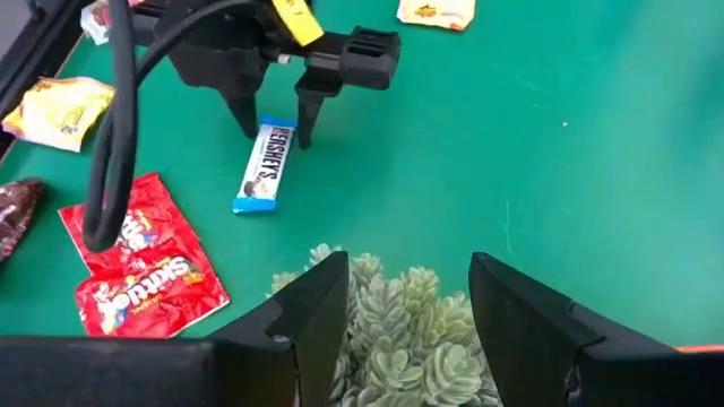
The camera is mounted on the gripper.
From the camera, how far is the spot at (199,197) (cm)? About 28.8 centimetres
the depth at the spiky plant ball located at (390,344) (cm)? About 12.0 centimetres
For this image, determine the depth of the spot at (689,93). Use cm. About 34.0 centimetres
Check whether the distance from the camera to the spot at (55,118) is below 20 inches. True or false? True
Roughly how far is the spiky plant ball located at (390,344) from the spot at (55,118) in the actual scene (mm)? About 351 millimetres
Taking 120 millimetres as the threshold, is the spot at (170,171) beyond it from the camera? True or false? True
